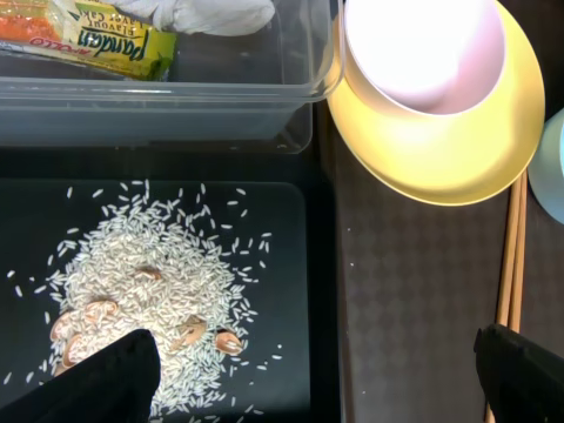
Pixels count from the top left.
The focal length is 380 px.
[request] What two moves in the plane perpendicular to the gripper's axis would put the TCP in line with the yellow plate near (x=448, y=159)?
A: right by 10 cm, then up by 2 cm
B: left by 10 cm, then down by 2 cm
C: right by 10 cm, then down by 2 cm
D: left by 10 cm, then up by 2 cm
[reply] C
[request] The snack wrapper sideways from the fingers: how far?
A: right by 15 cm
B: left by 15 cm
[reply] B
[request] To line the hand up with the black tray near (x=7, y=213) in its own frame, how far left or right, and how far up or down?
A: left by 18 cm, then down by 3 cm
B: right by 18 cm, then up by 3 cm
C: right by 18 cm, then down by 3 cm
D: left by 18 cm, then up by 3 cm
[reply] A
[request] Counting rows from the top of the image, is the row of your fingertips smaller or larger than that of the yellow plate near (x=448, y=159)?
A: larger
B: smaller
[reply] A
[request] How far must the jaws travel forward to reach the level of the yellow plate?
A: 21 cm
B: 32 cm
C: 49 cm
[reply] A
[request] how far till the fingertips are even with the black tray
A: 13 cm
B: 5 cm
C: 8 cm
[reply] A
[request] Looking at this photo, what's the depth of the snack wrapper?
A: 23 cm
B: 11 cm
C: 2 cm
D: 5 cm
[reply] A
